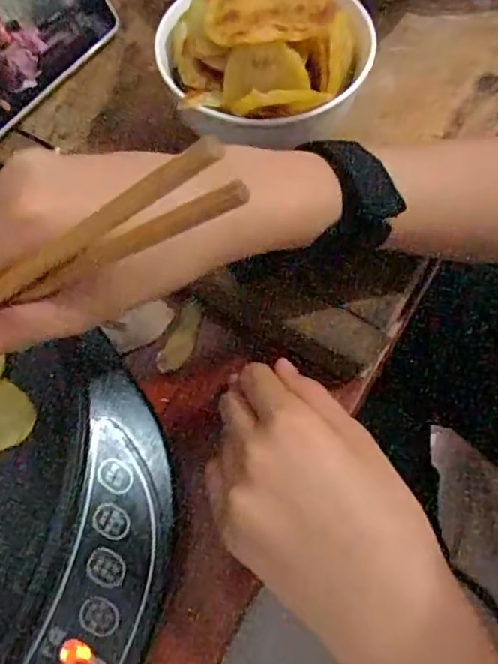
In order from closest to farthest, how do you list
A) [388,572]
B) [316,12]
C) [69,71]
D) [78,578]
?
[388,572] < [78,578] < [316,12] < [69,71]

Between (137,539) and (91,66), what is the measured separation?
312mm

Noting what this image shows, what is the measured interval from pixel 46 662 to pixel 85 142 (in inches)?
11.50

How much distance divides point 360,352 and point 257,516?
0.397 ft

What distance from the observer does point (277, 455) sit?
0.813 feet

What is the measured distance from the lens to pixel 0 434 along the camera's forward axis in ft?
0.96

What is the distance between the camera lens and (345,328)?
1.073 feet

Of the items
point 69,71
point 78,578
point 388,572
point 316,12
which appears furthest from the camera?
point 69,71

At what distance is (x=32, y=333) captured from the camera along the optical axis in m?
0.20

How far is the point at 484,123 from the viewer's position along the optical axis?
376 millimetres

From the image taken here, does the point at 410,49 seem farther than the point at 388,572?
Yes

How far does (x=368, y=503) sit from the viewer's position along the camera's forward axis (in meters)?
0.24

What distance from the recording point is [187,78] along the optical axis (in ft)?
1.01

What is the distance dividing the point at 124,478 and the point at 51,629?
0.212 feet

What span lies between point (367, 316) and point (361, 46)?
0.501ft

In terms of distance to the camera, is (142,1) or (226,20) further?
(142,1)

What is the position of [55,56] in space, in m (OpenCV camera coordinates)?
(-0.135, -0.193, 0.374)

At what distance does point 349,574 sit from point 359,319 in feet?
0.44

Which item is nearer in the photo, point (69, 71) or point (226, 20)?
point (226, 20)

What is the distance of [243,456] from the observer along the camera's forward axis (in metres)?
0.25

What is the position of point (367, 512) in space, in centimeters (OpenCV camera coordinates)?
(4.5, 6.9, 24.3)

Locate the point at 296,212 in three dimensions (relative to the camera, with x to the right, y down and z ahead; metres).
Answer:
(0.019, -0.051, 0.239)

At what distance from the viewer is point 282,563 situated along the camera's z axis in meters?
0.24
